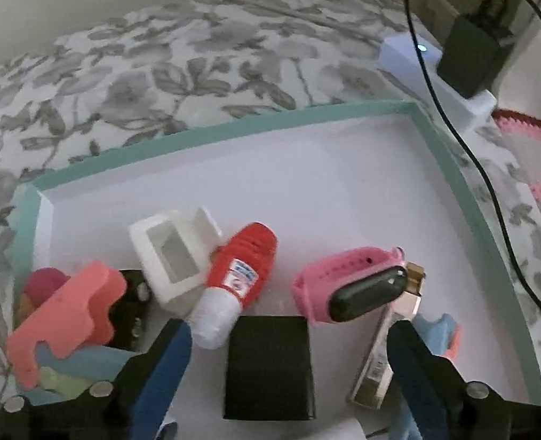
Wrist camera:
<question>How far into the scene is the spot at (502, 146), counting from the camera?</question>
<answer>Approximately 0.233 m</answer>
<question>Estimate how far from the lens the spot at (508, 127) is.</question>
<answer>Approximately 0.253 m</answer>
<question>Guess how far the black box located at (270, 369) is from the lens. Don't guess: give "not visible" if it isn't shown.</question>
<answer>Approximately 0.134 m</answer>
